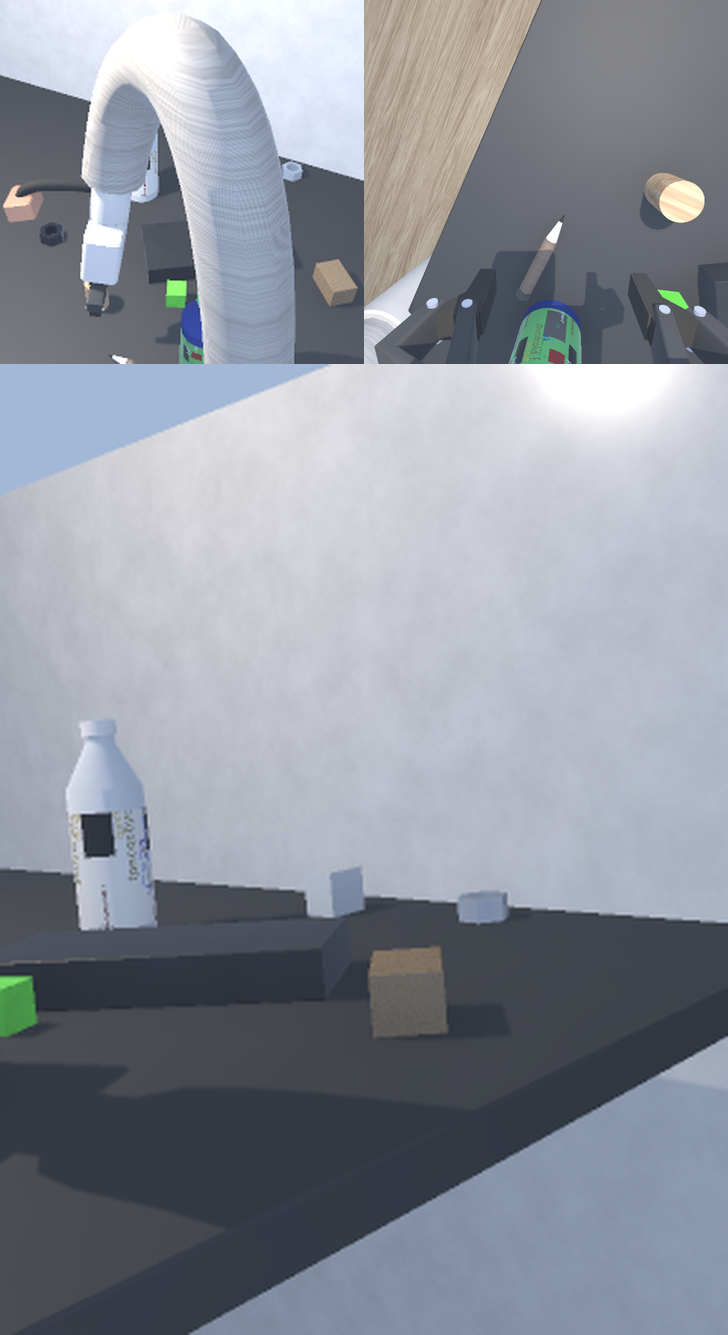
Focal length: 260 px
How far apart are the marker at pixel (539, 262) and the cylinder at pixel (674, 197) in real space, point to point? Around 5.9 in, point to point.
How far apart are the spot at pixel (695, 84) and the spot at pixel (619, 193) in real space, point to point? Around 4.9 in, point to point.
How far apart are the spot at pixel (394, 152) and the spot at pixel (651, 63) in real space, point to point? Around 53.9 in, point to point.
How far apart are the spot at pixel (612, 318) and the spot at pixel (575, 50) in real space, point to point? Around 11.4 in, point to point.
